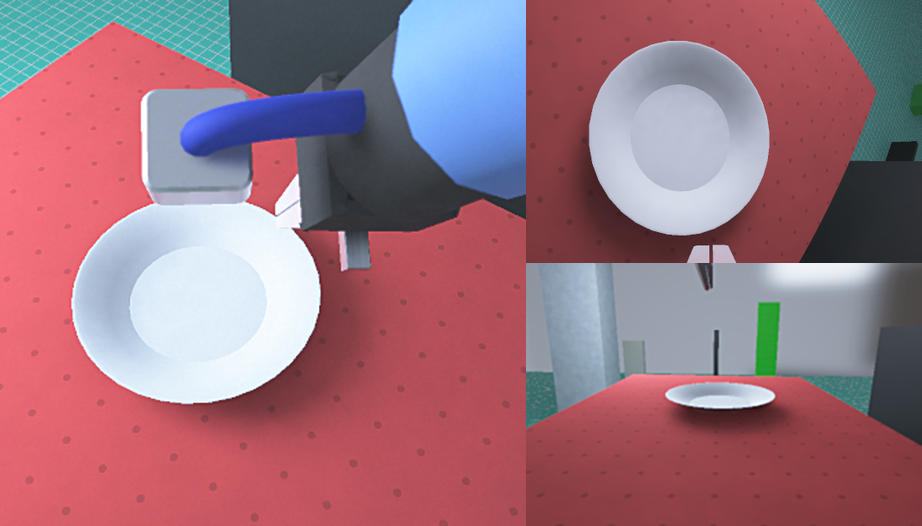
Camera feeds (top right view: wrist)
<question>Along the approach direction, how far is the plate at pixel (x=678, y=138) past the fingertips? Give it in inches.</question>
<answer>8.3 inches</answer>
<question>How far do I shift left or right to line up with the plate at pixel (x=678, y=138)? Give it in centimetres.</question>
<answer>left 3.3 centimetres</answer>
